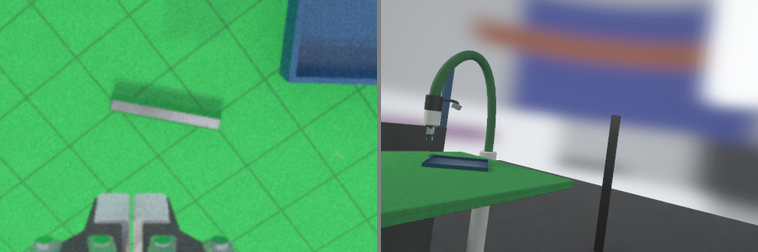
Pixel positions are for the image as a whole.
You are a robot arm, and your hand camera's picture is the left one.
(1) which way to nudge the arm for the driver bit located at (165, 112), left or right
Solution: right
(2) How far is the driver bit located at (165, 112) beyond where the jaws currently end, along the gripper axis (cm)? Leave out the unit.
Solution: 6.1
